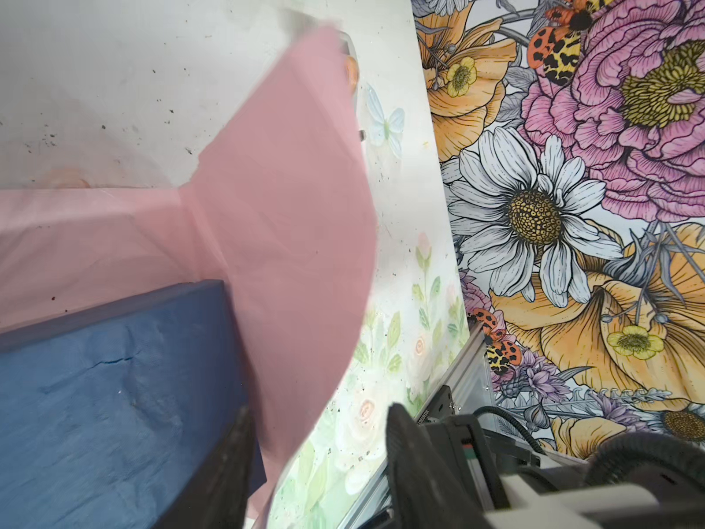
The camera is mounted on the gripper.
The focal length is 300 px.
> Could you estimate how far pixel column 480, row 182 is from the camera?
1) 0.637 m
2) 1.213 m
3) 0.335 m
1
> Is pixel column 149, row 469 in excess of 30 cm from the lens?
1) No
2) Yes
1
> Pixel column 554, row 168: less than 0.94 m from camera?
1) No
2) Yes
2
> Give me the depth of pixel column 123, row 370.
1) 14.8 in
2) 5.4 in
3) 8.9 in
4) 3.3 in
2
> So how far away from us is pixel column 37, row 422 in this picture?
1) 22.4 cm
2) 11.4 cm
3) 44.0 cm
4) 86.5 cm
2
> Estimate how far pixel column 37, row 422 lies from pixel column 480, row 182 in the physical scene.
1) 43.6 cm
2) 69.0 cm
2
